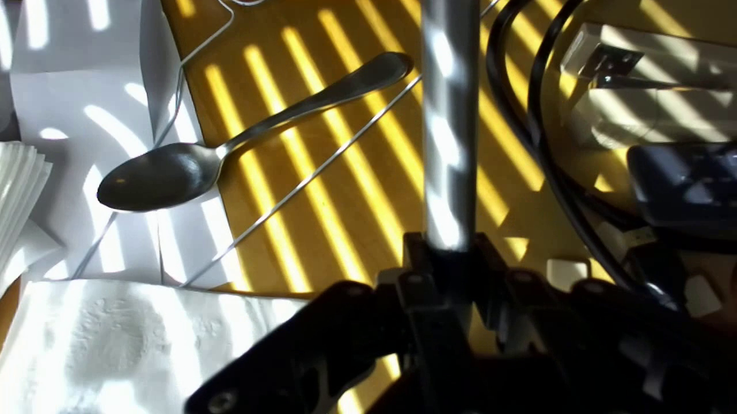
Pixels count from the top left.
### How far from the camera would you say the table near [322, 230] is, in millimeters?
232

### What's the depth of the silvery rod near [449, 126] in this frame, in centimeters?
13.1

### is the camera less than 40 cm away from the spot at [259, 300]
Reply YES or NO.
YES

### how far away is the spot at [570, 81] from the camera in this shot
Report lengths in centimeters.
26.2

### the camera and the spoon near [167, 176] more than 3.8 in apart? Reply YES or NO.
YES

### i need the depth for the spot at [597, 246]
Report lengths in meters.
0.212

